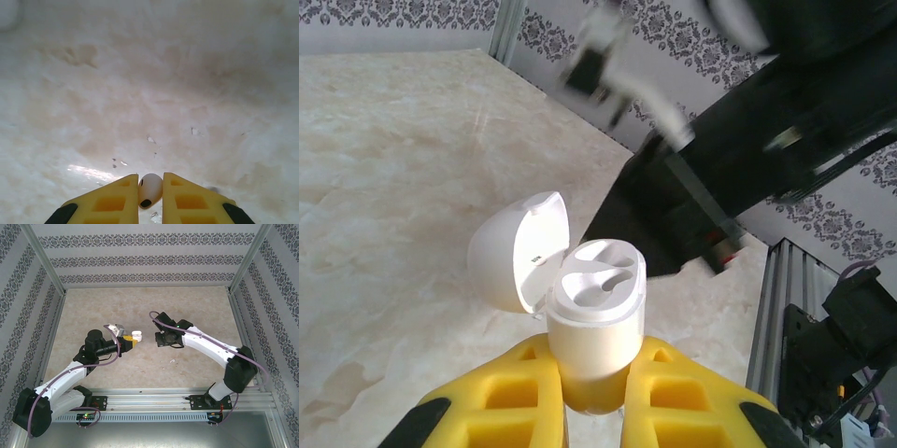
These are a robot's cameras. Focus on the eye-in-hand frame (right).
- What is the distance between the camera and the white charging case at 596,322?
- ~7.1 cm.
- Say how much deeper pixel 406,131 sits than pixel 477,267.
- ~39.6 cm.
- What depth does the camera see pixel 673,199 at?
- ~16.9 cm.
